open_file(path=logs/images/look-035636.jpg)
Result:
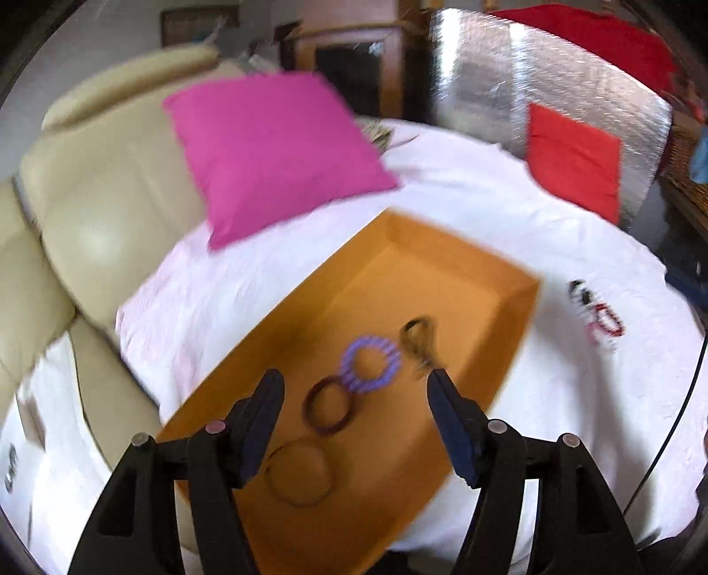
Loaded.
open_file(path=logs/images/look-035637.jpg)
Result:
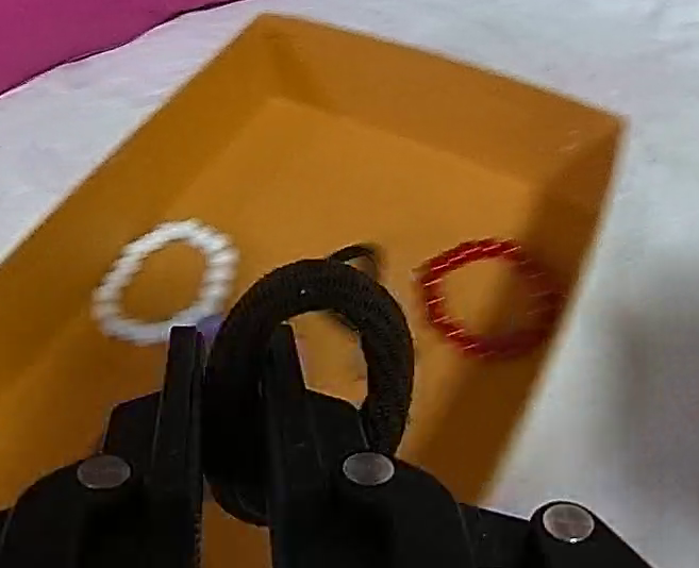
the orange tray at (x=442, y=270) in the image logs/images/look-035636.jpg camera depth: 32 cm
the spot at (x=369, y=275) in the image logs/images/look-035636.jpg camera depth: 33 cm
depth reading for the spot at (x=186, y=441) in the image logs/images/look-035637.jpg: 9 cm
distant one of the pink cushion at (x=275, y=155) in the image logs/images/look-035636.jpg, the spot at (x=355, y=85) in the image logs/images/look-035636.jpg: the spot at (x=355, y=85) in the image logs/images/look-035636.jpg
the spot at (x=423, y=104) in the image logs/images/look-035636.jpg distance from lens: 86 cm
